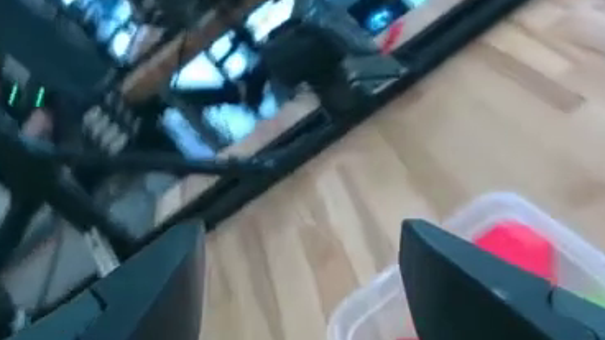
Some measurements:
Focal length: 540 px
The sideways and vertical offset from the gripper's axis to the tupperware at pixel (354, 327) is fifty-five millimetres right and two hundred five millimetres down.
From the viewpoint of this photo, the tupperware at pixel (354, 327) is three hundred ninety-three millimetres away.
